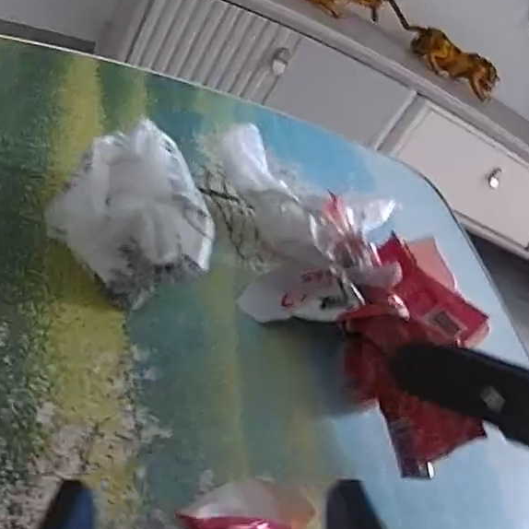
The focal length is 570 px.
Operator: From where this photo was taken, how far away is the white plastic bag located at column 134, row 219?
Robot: about 176 mm
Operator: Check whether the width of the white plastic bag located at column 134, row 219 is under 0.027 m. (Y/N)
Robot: N
